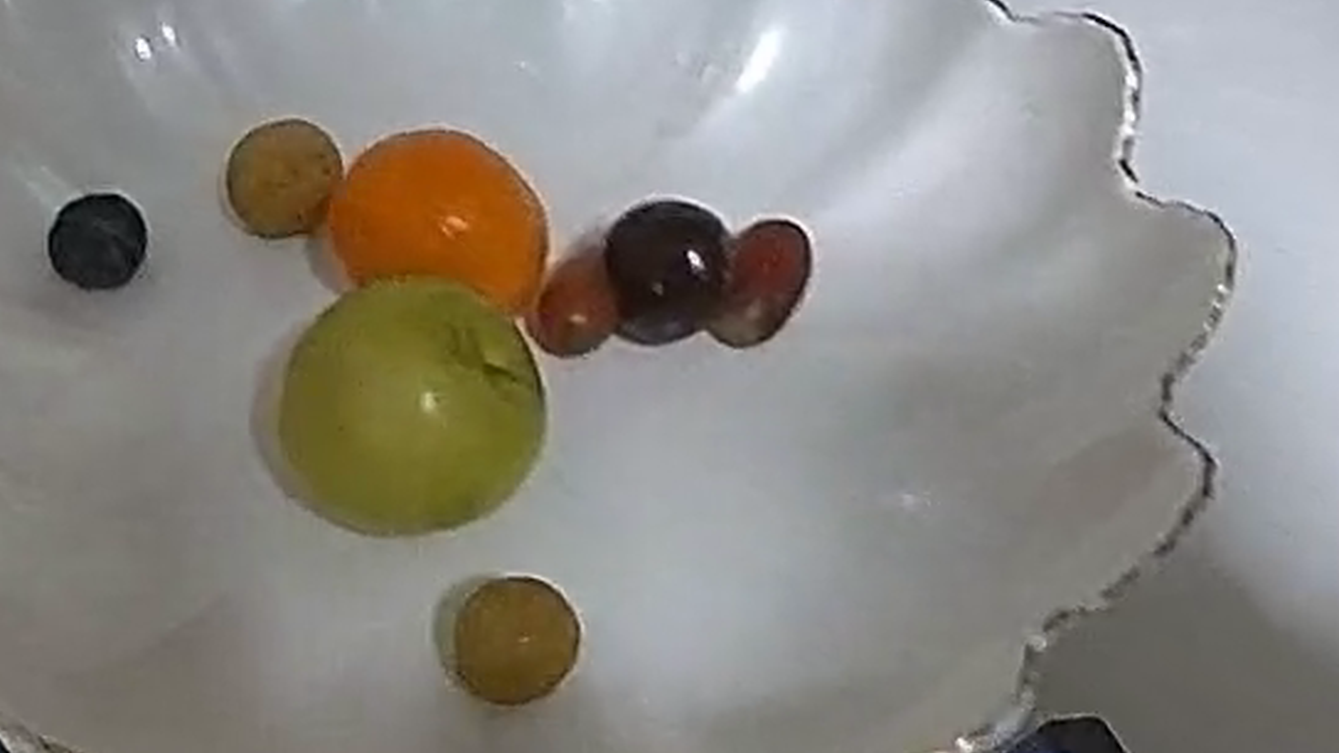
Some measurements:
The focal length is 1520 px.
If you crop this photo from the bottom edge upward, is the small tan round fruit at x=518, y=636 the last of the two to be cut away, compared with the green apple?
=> no
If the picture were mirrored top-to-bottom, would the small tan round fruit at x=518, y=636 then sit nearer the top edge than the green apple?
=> yes
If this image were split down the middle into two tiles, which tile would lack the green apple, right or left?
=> right
